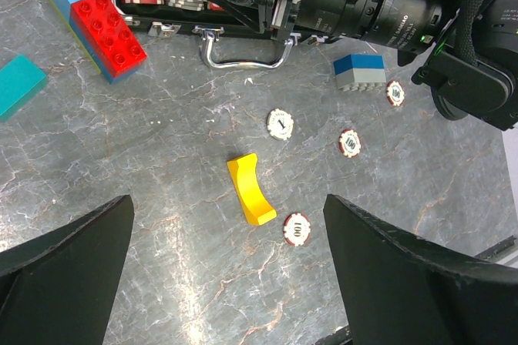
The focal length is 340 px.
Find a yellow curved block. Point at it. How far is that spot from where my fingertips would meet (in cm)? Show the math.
Where the fingertips would meet: pixel (228, 202), depth: about 14.9 cm
Yellow curved block: pixel (260, 213), depth: about 36.5 cm
Forward = object depth - fingertip depth = 36.5 - 14.9 = 21.6 cm
Right of the fingertips: about 3.2 cm
Down from the fingertips: about 3.8 cm
Straight-line distance = sqrt(forward^2 + right^2 + down^2) = sqrt(21.6^2 + 3.2^2 + 3.8^2) = 22.2 cm
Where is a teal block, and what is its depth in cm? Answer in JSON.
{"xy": [12, 86], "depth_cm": 26.4}
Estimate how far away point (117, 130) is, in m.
0.323
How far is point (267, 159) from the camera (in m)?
0.402
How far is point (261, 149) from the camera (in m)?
0.398
